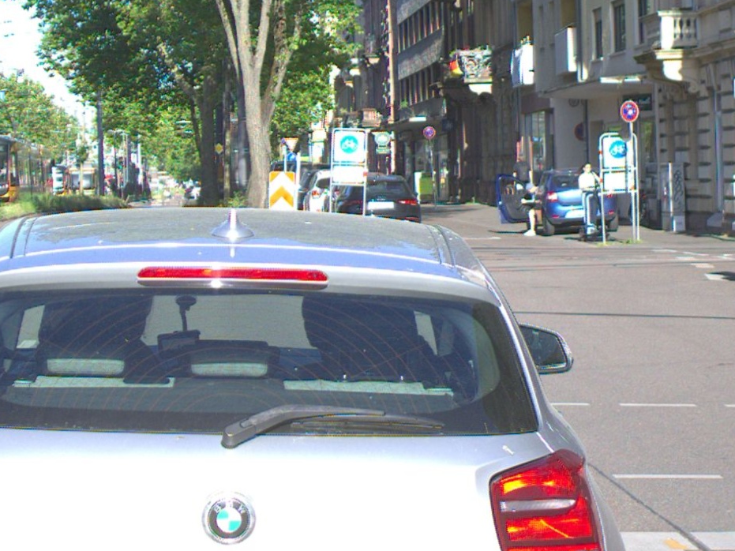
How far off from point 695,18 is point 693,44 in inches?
22.2

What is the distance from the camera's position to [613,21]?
244ft

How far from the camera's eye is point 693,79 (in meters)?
60.6

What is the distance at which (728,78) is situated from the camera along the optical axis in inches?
2300

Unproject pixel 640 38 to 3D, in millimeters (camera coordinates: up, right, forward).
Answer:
(6153, 7134, 70927)

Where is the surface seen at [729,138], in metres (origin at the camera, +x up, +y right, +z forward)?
(2.92, 7.73, 58.28)

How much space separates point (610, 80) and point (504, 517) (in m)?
60.9

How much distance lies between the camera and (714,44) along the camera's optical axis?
198 feet

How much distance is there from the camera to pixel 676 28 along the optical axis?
60146 mm

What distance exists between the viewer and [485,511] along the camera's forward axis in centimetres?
533

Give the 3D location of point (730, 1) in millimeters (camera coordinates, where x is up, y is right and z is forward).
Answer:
(5776, 7702, 57712)

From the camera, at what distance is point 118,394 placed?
19.0 ft

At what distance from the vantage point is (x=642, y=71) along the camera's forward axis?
6369 centimetres

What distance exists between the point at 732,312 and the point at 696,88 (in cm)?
3244

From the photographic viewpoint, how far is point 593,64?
75.6 metres
